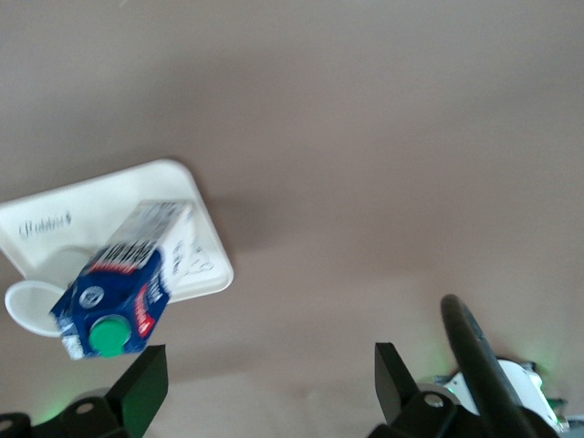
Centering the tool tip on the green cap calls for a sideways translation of 154 mm to the left.
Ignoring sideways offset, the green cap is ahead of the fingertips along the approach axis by 150 mm.
